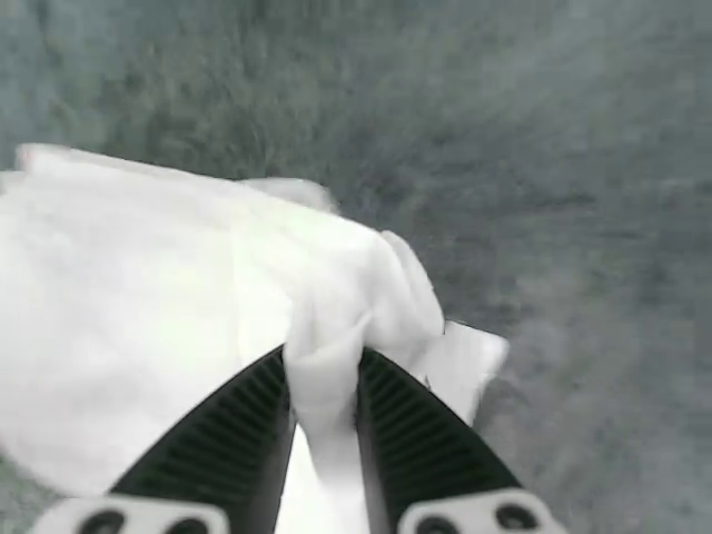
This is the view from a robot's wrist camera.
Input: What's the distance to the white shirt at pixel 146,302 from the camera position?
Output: About 6.8 in.
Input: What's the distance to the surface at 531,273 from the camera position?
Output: About 7.7 in.
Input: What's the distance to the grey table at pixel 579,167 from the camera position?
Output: About 7.1 in.
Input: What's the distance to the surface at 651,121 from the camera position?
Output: About 6.8 in.
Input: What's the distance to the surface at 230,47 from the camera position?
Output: About 6.5 in.
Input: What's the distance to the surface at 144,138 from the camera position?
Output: About 7.0 in.
